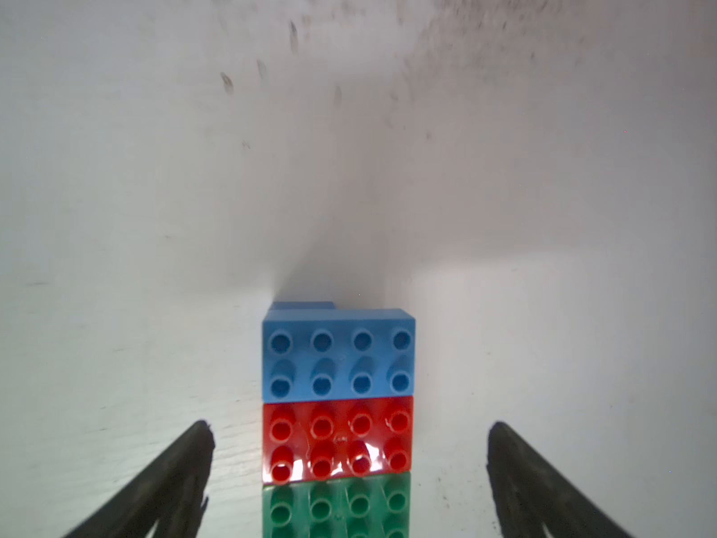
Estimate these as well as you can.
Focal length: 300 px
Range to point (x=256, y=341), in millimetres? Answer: about 152 millimetres
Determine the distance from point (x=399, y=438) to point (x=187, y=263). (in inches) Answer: about 4.9 inches
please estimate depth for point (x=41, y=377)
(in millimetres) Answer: about 134 millimetres
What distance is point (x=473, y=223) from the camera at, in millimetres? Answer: about 170 millimetres
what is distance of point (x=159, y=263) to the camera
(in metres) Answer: about 0.141 metres
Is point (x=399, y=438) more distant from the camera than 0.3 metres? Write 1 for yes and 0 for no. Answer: 0
